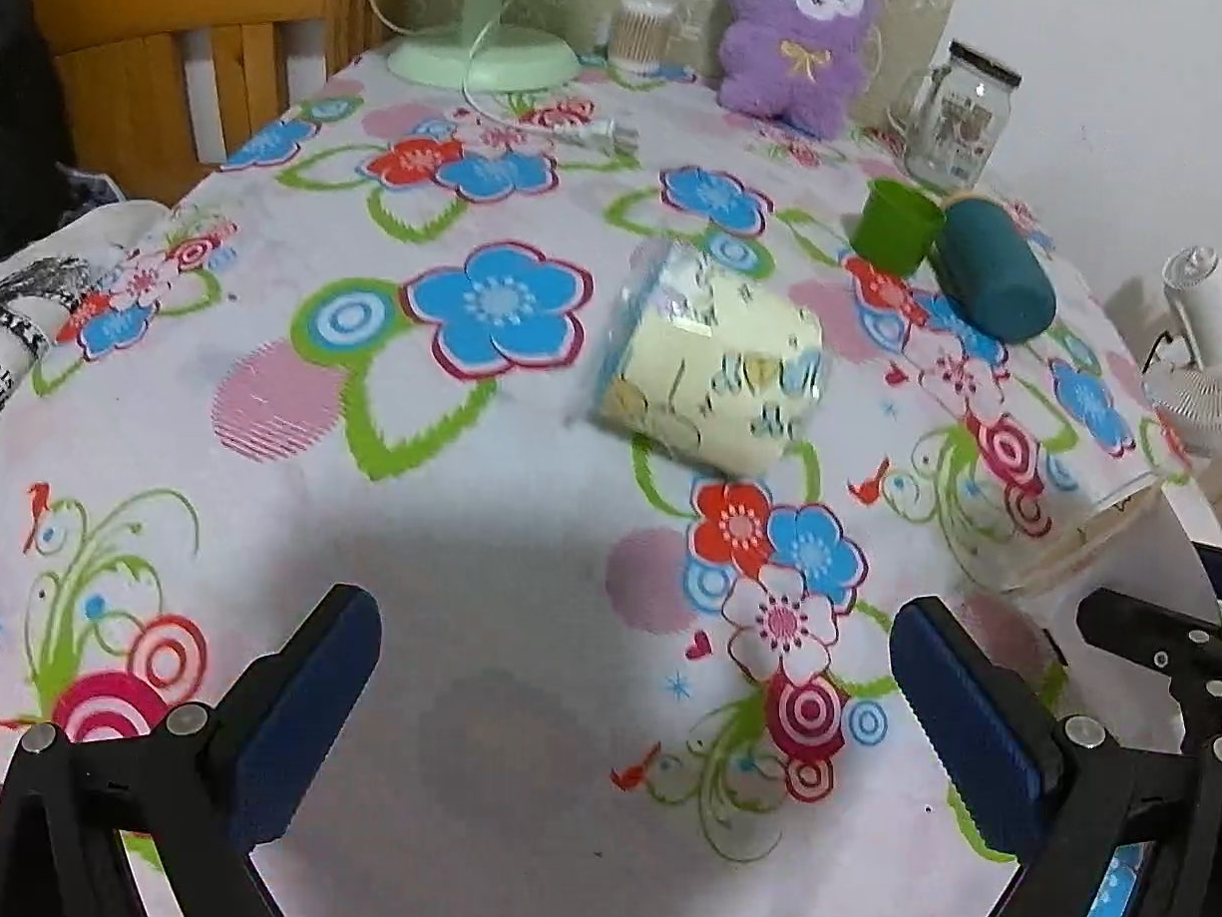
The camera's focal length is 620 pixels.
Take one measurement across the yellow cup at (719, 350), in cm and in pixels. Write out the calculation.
True size ≈ 6.4 cm
Edges: (673, 455), (750, 280)
Size in pixels = √((750 - 673)² + (455 - 280)²) = 191 px
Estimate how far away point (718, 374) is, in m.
0.185
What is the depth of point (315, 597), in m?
0.162
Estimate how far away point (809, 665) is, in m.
0.180
